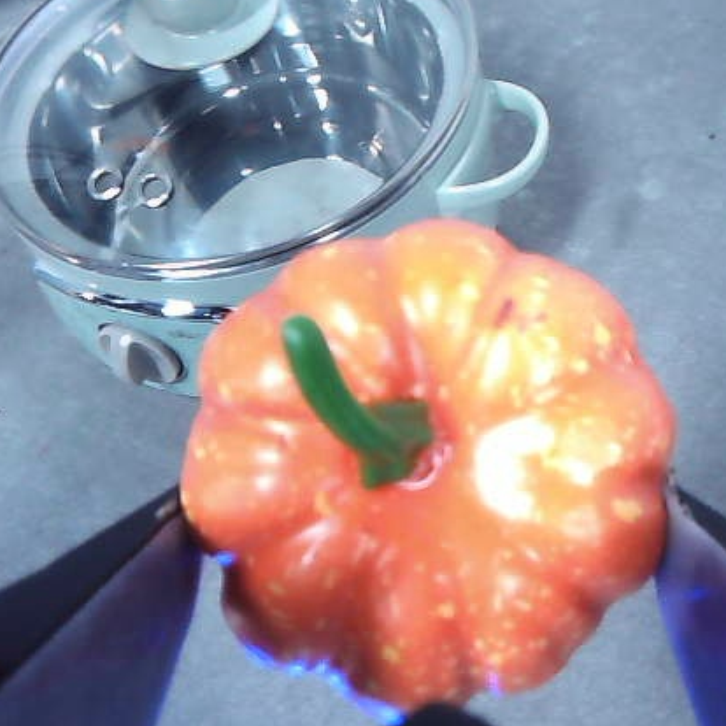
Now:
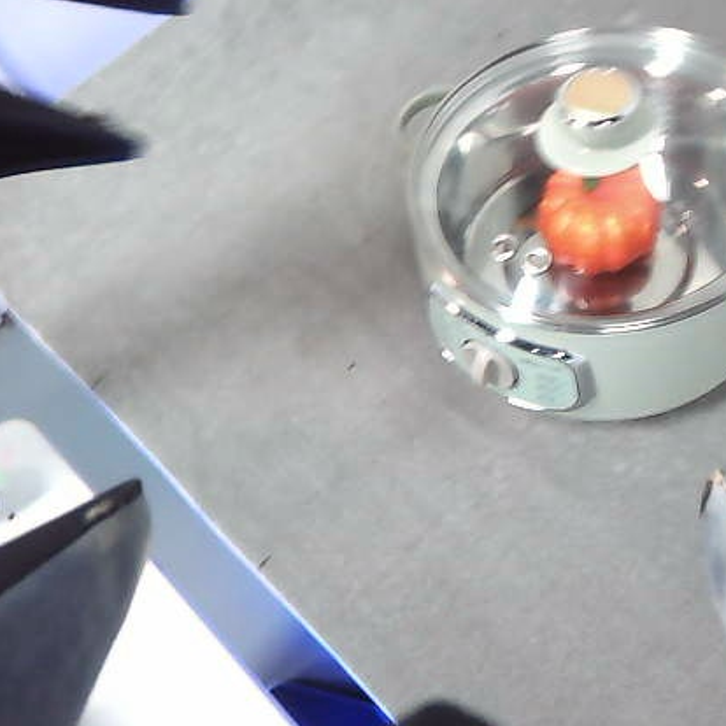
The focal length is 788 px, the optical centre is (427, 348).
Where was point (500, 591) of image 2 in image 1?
[230, 657]
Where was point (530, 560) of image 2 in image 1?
hidden
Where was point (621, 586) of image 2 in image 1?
hidden
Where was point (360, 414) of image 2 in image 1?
[13, 473]
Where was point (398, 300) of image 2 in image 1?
[52, 316]
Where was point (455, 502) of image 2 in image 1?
hidden
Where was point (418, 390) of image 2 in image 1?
[90, 422]
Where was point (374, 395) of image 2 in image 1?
[30, 443]
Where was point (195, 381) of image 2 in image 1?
out of view
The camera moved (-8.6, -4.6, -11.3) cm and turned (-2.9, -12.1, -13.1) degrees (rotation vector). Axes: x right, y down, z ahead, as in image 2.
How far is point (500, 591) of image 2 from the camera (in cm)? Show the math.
Same point in image 1: (230, 657)
Lens distortion: small
Corrected for the turn = (230, 657) rotated by (2.9, 12.1, 13.1) degrees = (344, 570)
Parallax in x = 344 - 500 = -156 px
Pixels from centre = 344 - 427 = -83 px
Depth = (focal length * move right - pixels from centre * move ahead) / parallax = (788 * (-8.6) - (-83) * (-11.3)) / (-156) = (-6776.8 - 937.9) / (-156) = -7714.7 / (-156) = 49.5 cm
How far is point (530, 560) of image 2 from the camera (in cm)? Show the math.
Same point in image 1: hidden, so can't triangulate
Depth by eye ≈ 50.9 cm
